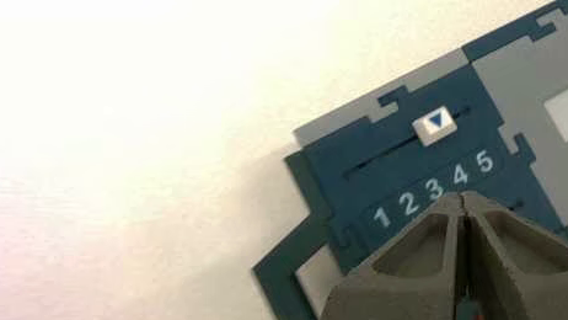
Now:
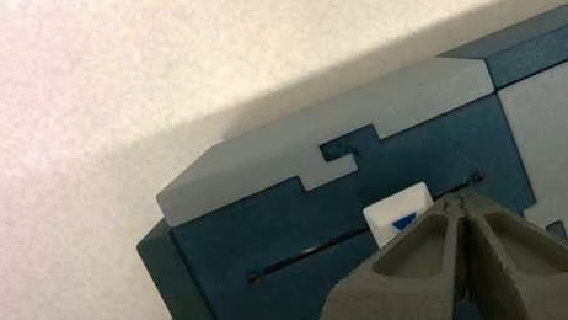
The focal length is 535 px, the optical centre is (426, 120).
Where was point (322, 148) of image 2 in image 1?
[379, 99]
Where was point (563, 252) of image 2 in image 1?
on the gripper
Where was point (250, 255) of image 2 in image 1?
[344, 161]
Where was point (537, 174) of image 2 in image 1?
[502, 106]
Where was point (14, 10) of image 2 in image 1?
[190, 85]
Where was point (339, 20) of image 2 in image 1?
[380, 71]
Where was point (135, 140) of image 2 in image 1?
[259, 157]
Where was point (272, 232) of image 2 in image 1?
[355, 147]
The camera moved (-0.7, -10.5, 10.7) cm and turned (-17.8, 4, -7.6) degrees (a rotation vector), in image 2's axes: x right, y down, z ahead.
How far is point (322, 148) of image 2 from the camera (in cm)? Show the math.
Same point in image 1: (379, 99)
Lens distortion: small
With the camera's turn undone = (379, 99) rotated by (17.8, -4, 7.6) degrees = (352, -85)
Disparity in y = -85 - 148 = -233 px
Pixels from centre = -85 - 120 = -205 px
Depth = (focal length * move down - pixels from centre * move ahead) / disparity = (535 * (-10.5) - (-205) * 10.7) / (-233) = (-5617.5 - (-2193.5)) / (-233) = -3424 / (-233) = 14.7 cm
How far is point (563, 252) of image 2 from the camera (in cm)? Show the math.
Same point in image 1: it moves with the camera, so can't triangulate
Estimated depth: about 9.7 cm
